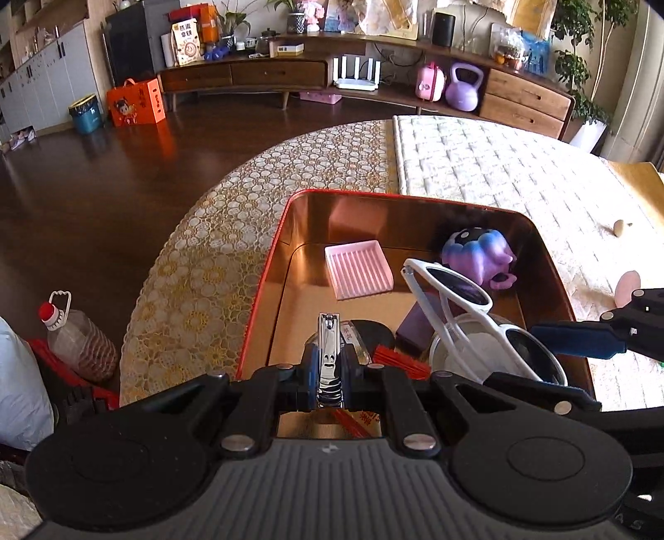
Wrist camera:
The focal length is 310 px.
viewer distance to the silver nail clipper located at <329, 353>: 142 millimeters.
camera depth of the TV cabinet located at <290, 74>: 1453 millimeters.
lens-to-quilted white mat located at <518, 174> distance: 360 millimeters.
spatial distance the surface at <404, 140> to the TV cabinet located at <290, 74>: 1445 millimeters.
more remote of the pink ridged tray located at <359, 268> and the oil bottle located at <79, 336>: The oil bottle.
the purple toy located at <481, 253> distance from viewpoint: 186 millimeters.
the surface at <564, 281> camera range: 239 millimeters.
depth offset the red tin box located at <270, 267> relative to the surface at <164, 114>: -1533 millimeters.
